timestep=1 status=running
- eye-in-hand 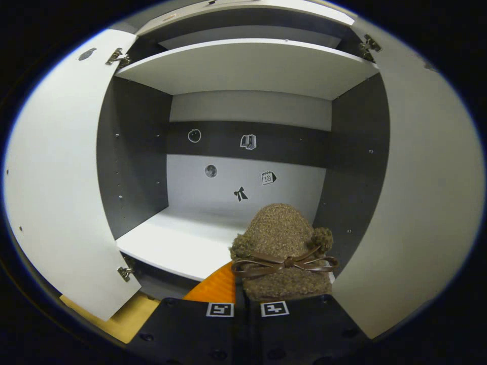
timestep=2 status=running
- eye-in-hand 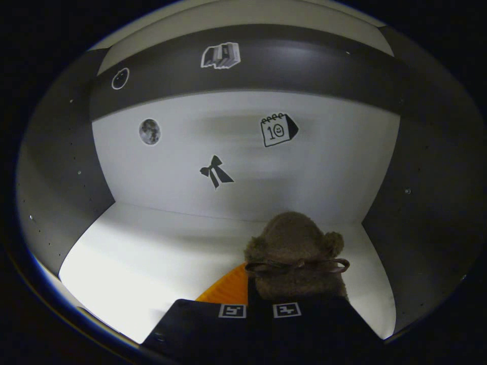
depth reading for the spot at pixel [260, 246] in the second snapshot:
5.1in
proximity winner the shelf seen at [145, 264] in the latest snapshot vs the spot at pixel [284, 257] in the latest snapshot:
the spot at pixel [284, 257] in the latest snapshot
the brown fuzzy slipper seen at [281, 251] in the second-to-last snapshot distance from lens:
4.8in
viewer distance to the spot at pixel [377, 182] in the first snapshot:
6.5in
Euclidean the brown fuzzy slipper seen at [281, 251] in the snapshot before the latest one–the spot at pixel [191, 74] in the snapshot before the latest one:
16.9in
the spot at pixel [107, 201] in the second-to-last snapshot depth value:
10.1in
